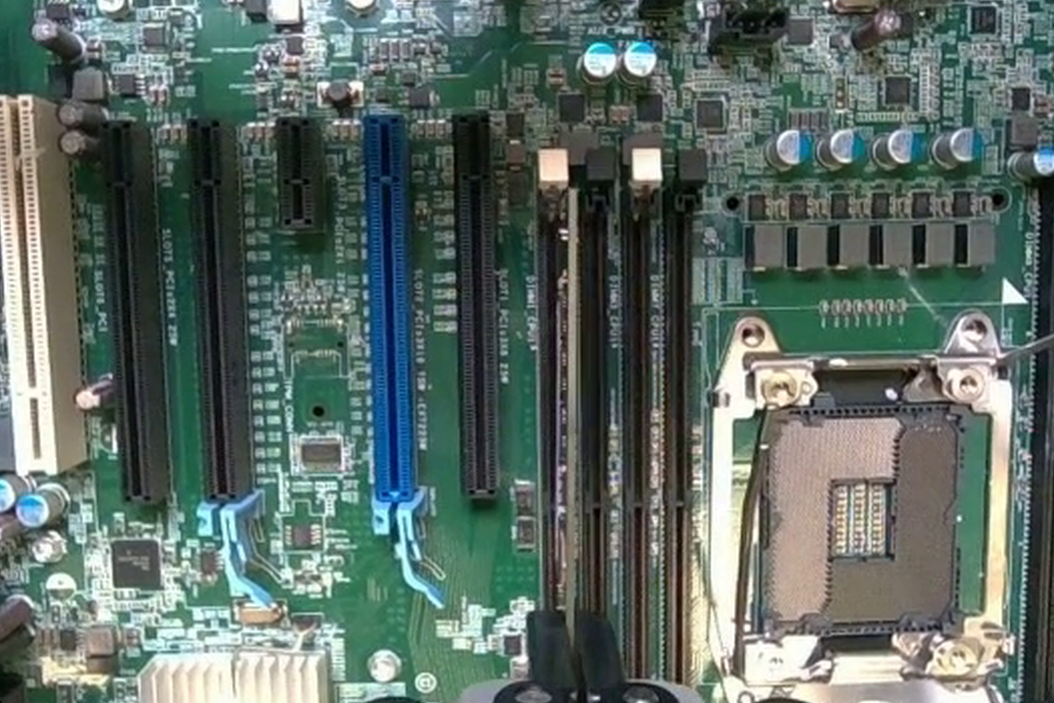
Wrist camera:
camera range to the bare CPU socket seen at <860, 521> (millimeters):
199
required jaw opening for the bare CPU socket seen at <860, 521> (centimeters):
5.0
